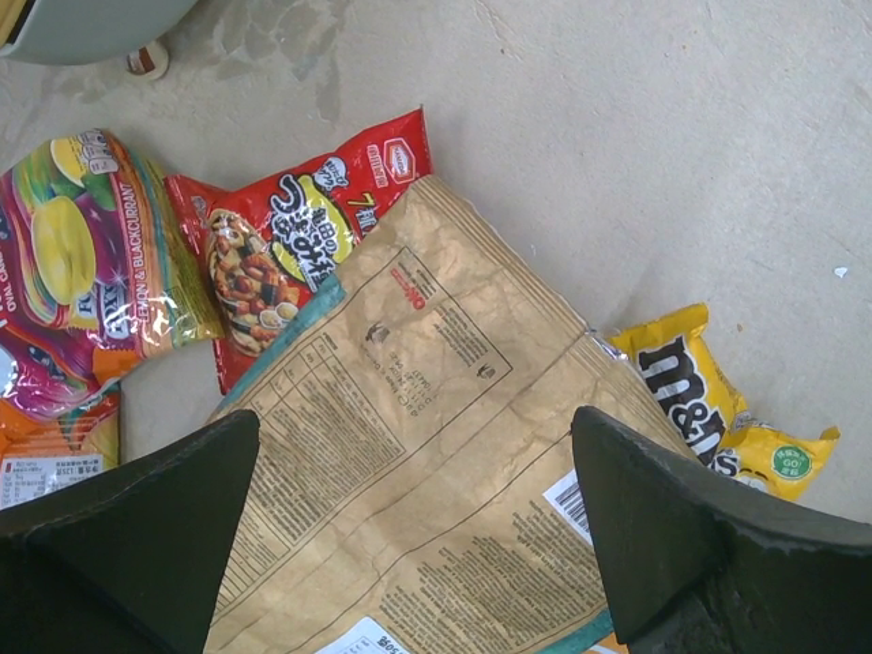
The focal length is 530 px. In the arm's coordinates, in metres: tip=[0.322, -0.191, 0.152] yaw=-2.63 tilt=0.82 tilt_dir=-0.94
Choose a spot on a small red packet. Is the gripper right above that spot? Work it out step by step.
Small red packet: pixel (274, 252)
Spot straight below the gripper: (446, 385)
Offset right in the image ~ -0.081 m
Offset up in the image ~ 0.059 m
Image right, in the arm's axes = (cos(yaw), sin(yaw)) = (cos(-2.63), sin(-2.63)) = (-0.872, -0.490)
Image up, in the arm's axes = (-sin(yaw), cos(yaw)) = (0.490, -0.872)
Move = offset right * image right + offset up * image up = -0.081 * (-0.872, -0.490) + 0.059 * (0.490, -0.872) = (0.100, -0.012) m
Target = tip + move = (0.322, -0.191) + (0.100, -0.012) = (0.422, -0.203) m
Length of the move = sqrt(0.100**2 + (-0.012)**2) = 0.101 m
Lined up (within 0.02 m)? 0.101 >= 0.02, so no
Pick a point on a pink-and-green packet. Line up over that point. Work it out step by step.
Pink-and-green packet: pixel (75, 259)
Spot straight below the gripper: (446, 385)
Offset right in the image ~ -0.181 m
Offset up in the image ~ 0.058 m
Image right, in the arm's axes = (cos(yaw), sin(yaw)) = (cos(-2.63), sin(-2.63)) = (-0.872, -0.490)
Image up, in the arm's axes = (-sin(yaw), cos(yaw)) = (0.490, -0.872)
Move = offset right * image right + offset up * image up = -0.181 * (-0.872, -0.490) + 0.058 * (0.490, -0.872) = (0.186, 0.038) m
Target = tip + move = (0.322, -0.191) + (0.186, 0.038) = (0.508, -0.153) m
Length of the move = sqrt(0.186**2 + 0.038**2) = 0.190 m
Already lined up (within 0.02 m)? 0.190 >= 0.02, so no
